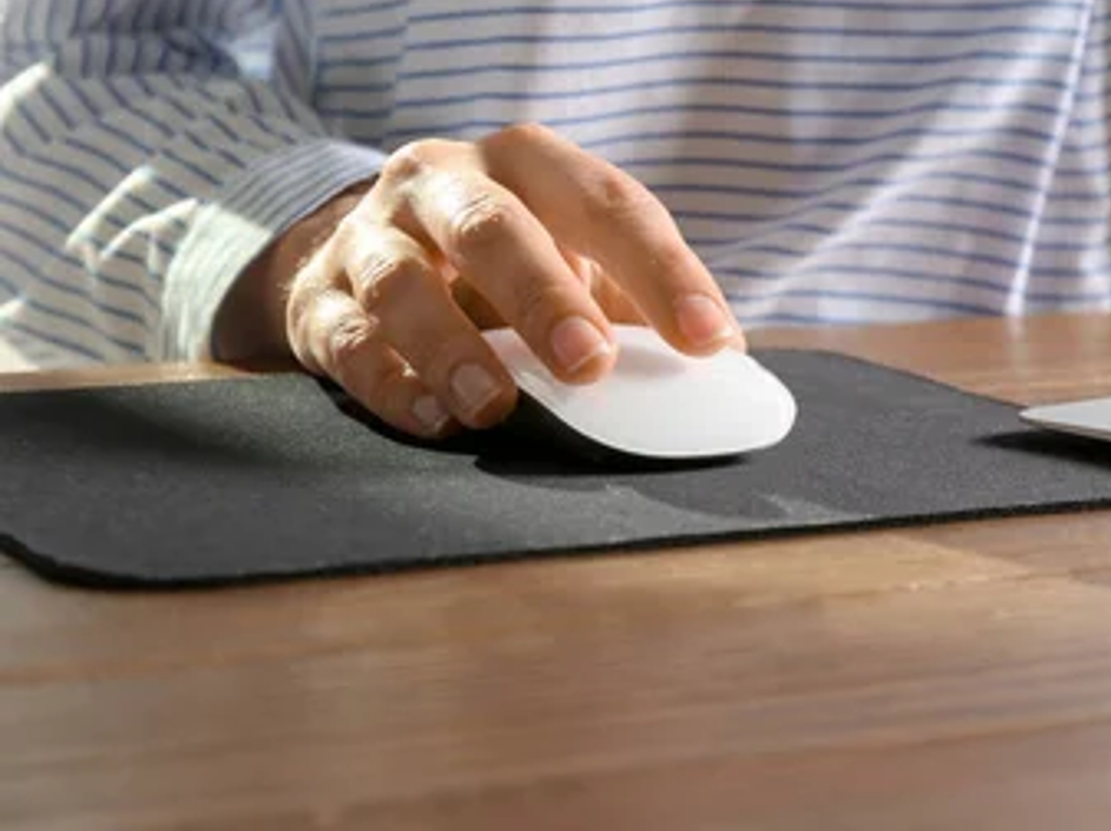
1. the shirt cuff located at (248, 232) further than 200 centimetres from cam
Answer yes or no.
no
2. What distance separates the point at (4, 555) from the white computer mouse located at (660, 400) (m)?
0.170
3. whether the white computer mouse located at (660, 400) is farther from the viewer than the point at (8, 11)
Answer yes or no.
no
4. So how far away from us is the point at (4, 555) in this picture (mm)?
821
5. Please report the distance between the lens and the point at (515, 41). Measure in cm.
128.4
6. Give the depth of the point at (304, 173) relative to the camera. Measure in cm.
112.9
